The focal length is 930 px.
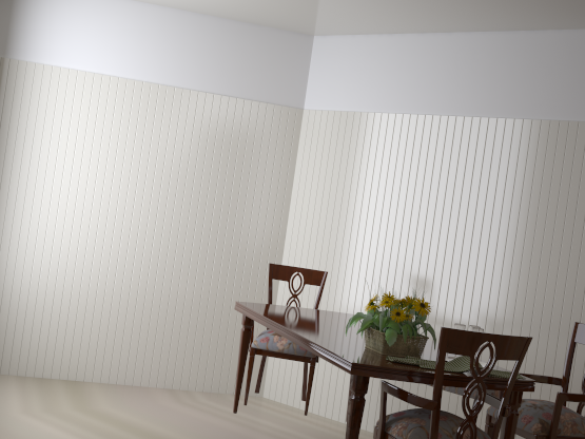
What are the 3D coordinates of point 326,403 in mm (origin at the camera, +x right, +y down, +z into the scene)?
(211, 1164, 5950)

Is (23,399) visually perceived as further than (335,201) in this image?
No

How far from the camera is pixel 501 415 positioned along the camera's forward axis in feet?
10.6

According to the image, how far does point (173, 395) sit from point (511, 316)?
2155 millimetres

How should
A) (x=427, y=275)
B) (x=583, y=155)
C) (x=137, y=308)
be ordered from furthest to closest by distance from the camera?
1. (x=137, y=308)
2. (x=427, y=275)
3. (x=583, y=155)

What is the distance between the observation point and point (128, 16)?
5873 mm

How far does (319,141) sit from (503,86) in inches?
51.4

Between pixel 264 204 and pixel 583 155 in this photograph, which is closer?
pixel 583 155

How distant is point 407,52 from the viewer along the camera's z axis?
5804 mm

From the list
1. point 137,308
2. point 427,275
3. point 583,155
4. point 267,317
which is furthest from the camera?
point 137,308

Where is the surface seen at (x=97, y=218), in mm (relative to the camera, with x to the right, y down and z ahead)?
(-1241, -3, 5866)

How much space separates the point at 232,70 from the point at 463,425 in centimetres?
350

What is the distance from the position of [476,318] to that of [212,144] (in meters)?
2.02

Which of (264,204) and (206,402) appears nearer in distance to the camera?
(206,402)

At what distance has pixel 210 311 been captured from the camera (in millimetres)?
6134

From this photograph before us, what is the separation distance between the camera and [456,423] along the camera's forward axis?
3.31 metres

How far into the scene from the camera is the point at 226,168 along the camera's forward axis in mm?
6120

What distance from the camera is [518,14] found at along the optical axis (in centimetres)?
497

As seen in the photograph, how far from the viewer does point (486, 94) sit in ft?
17.9

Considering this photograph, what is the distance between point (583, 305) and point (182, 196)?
8.33ft

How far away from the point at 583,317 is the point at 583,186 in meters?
0.69

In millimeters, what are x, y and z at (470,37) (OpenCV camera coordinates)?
(1045, -1071, 5535)

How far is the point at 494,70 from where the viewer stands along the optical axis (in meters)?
5.42
